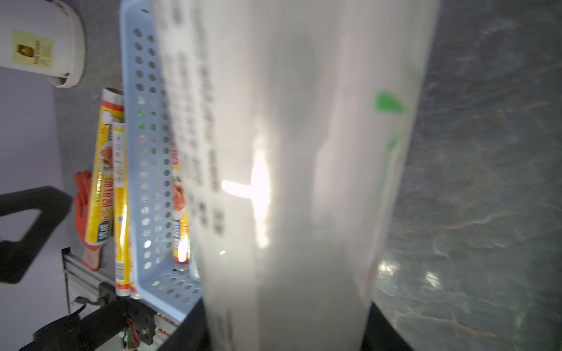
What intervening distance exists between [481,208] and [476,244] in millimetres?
30

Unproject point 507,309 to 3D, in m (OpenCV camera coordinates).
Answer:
(0.193, 0.110, 0.168)

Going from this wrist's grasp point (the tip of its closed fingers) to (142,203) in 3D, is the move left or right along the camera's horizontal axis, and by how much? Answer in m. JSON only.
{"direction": "left", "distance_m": 0.184}

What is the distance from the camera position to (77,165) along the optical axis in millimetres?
480

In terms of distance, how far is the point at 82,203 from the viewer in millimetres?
450

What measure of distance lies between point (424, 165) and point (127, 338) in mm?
619

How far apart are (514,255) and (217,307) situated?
241 millimetres

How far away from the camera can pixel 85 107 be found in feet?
1.44

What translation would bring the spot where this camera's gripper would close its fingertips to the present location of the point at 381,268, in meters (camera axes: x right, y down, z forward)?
(0.105, 0.044, 0.112)

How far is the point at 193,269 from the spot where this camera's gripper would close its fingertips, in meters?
0.22

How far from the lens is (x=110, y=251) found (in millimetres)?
451

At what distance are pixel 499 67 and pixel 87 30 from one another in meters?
0.65

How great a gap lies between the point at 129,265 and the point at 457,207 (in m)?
0.49

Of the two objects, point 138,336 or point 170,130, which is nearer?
point 170,130

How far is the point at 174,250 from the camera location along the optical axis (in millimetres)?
286

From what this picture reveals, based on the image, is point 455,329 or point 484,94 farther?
point 455,329

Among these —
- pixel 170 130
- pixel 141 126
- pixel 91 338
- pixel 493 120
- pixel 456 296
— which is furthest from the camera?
pixel 91 338

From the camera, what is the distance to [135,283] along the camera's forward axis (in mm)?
263

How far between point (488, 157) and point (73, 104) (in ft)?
2.43

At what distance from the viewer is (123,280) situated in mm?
365

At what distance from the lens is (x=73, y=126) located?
470 mm

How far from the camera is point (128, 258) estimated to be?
0.36 meters

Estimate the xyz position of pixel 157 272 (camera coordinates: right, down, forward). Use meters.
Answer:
(-0.180, 0.136, 0.284)

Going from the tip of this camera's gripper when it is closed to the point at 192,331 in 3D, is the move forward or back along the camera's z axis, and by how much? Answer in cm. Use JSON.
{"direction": "back", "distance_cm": 4.1}

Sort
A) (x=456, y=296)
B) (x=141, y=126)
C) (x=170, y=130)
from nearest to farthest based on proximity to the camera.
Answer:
1. (x=456, y=296)
2. (x=141, y=126)
3. (x=170, y=130)

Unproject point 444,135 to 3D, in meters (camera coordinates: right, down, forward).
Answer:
(0.145, -0.030, 0.175)
